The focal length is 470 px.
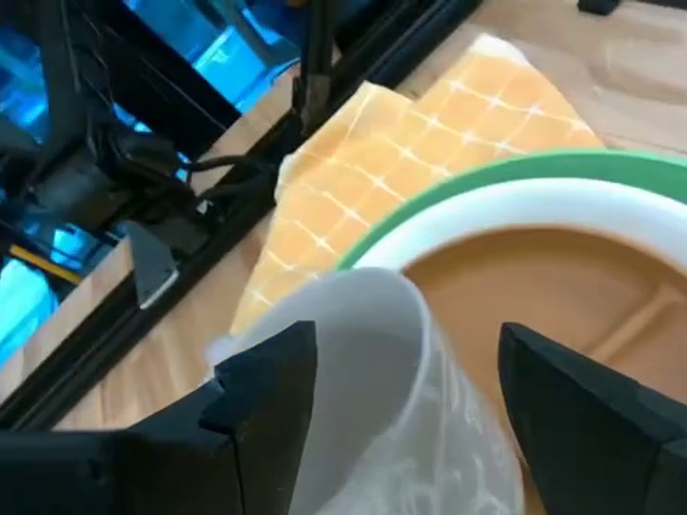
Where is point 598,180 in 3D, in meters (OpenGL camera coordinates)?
(0.113, 0.034, -0.203)

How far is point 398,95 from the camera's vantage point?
39.3 centimetres

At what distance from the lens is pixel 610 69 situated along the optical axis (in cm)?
30.2

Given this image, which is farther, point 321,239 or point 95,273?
point 95,273

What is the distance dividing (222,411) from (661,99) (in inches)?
12.38

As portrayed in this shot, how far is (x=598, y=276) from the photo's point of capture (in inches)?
7.94

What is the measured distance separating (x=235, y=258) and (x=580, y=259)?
12.33 inches

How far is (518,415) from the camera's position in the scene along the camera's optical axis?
92 millimetres

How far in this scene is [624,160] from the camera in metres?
0.20

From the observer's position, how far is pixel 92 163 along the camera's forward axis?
1.123 ft

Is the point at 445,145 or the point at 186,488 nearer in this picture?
the point at 186,488

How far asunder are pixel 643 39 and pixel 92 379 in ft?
1.82

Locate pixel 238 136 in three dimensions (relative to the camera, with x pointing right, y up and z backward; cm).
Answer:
(-12.4, 14.3, -55.2)

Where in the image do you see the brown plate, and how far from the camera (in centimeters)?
[576,309], 20.5 centimeters

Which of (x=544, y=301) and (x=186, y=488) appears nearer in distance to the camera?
(x=186, y=488)

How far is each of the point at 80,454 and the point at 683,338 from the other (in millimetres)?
210

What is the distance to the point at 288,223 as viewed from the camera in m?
0.38

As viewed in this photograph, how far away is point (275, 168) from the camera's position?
449mm
